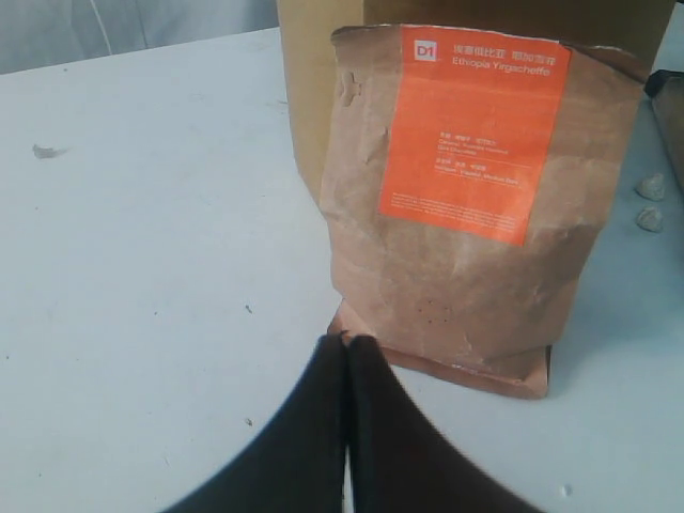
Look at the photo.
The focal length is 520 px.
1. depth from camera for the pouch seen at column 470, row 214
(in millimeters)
248 mm
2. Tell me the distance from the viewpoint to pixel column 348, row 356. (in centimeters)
10.5 cm
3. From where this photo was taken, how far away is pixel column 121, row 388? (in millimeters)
302 mm
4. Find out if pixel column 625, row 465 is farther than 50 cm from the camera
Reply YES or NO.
NO
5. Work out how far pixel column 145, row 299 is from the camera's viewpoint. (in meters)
0.359 m
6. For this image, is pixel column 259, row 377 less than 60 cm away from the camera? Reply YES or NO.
YES
